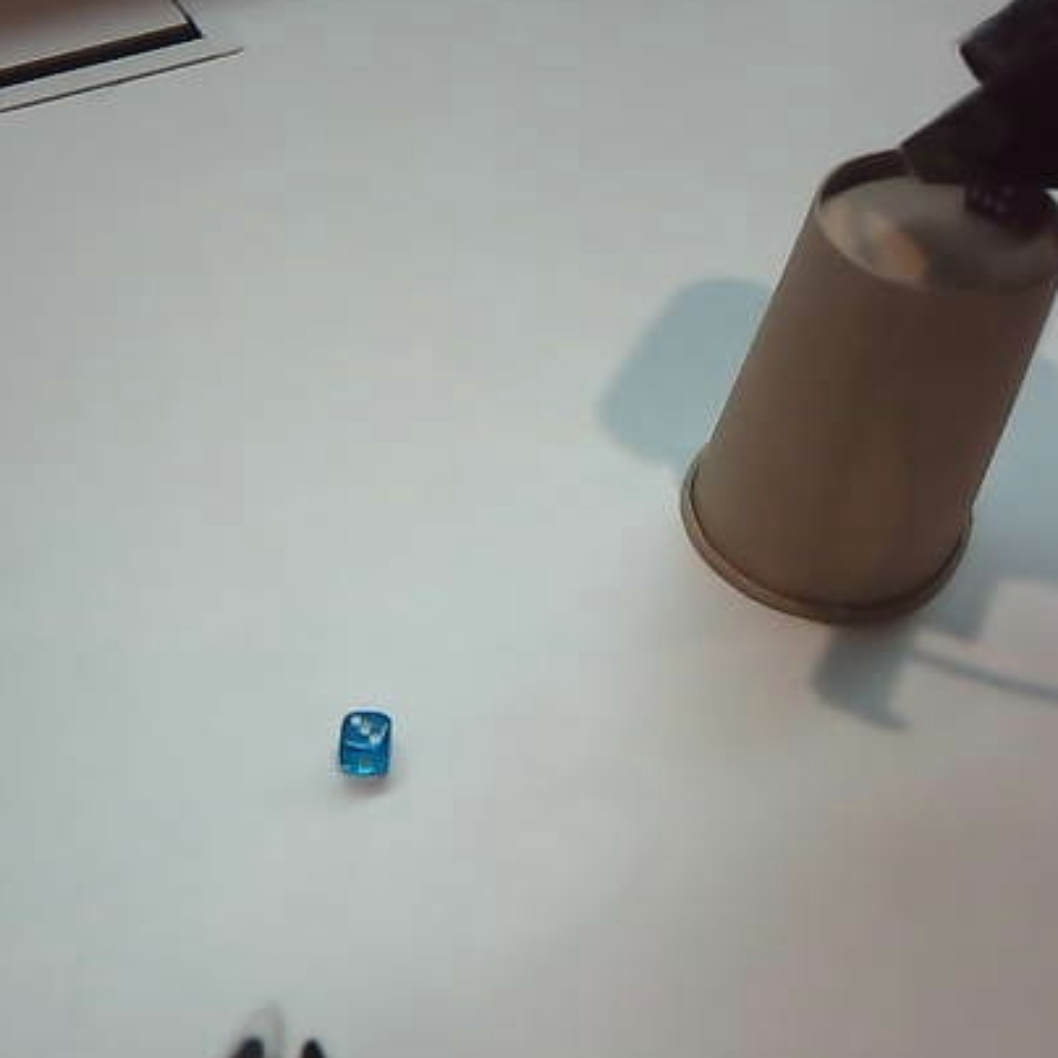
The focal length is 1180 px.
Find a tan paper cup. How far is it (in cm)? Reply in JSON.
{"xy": [831, 485], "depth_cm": 28.1}
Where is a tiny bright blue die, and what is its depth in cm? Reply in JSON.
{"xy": [365, 729], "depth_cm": 27.1}
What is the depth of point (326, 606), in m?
0.308
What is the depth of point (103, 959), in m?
0.253
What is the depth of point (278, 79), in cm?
46.0
